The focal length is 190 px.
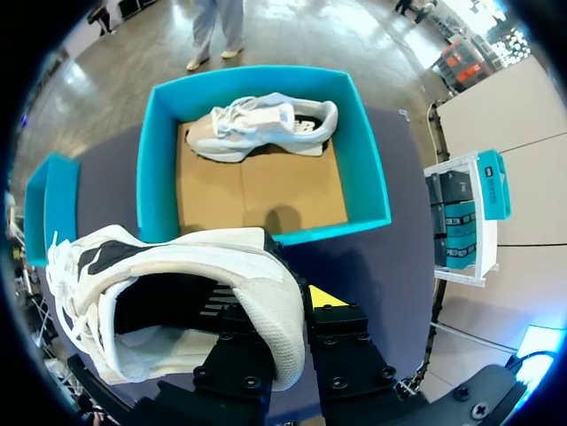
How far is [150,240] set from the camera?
0.20 meters

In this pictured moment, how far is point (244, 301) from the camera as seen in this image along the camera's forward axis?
0.07 m

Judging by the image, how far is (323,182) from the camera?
392 mm

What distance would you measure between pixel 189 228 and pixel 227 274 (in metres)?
0.31

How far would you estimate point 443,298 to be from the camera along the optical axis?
1.35 meters

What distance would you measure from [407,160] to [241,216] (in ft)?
1.56

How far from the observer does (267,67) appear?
0.24 metres

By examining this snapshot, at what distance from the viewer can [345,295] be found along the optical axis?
39.3cm

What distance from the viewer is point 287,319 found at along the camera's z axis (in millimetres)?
71

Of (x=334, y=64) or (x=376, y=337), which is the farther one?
(x=334, y=64)

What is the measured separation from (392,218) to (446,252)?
3.380ft

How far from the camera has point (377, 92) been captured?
1.43 m

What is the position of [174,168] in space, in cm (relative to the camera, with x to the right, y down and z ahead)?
(-25.2, -10.3, 31.7)

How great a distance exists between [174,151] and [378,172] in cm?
40.0

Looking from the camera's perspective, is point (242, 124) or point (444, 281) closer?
point (242, 124)

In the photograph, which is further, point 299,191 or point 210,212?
point 299,191

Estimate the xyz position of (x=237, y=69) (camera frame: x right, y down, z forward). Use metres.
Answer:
(-0.098, -0.251, 0.231)

